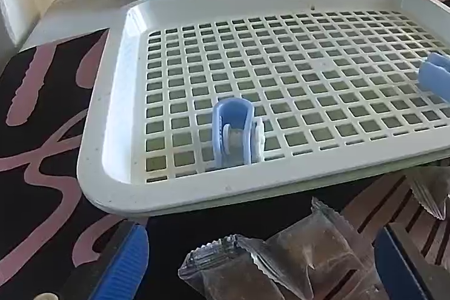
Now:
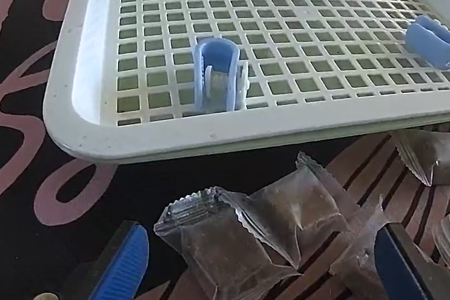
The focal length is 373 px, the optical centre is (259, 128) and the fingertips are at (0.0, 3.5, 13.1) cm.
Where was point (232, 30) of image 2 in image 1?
[251, 87]
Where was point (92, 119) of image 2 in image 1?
[122, 179]
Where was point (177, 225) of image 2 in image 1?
[199, 270]
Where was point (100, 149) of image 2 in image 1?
[128, 204]
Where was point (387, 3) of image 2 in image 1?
[401, 45]
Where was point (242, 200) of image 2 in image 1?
[259, 245]
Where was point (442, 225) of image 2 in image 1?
out of view
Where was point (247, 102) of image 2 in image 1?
[265, 155]
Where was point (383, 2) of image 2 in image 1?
[397, 44]
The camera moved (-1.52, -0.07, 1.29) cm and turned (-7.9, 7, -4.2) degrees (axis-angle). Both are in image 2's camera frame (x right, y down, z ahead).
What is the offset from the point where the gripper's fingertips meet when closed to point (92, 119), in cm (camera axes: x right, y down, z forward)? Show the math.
Same point in image 1: (122, 179)
Lens distortion: too large to triangulate
Depth: about 15.0 cm
Right of the camera: about -7.2 cm
Down from the camera: about -0.4 cm
Offset = (right, down, depth) - fingertips = (-7.2, -0.4, 15.0) - (0.0, 3.5, 13.1) = (-7.2, -3.9, 1.9) cm
Between the fingers? no
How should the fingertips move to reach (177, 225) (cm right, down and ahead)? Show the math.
Same point in image 1: (199, 270)
Lens distortion: large, but it has little effect on this depth
Without the rotation = (199, 270) rotated by (7.9, -7, 4.2) degrees = (146, 211)
Parallax in x = 146 - 177 = -31 px
Pixels from centre = 146 - 259 = -113 px
Depth = (focal length * move right - pixels from centre * move ahead) / parallax = (373 * (-1.52) - (-113) * 1.29) / (-31) = (-566.96 - (-145.77)) / (-31) = -421.19 / (-31) = 13.6 cm
Right of the camera: about -3.1 cm
Down from the camera: about 3.7 cm
Offset = (right, down, depth) - fingertips = (-3.1, 3.7, 13.6) - (0.0, 3.5, 13.1) = (-3.1, 0.2, 0.5) cm
Between the fingers? maybe
